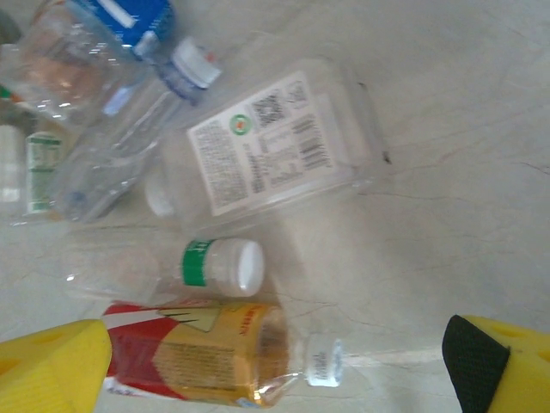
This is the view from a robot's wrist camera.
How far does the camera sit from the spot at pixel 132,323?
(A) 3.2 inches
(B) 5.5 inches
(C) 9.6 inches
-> (C)
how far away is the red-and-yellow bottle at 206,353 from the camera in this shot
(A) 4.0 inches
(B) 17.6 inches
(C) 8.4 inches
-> (C)
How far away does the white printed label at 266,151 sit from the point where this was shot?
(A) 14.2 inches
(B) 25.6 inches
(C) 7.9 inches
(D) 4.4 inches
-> (C)
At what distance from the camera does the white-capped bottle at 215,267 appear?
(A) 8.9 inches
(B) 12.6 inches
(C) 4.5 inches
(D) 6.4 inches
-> (A)
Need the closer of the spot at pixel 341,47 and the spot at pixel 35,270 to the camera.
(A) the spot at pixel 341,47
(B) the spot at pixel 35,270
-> (A)
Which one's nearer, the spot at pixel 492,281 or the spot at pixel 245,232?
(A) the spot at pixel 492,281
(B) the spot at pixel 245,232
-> (A)
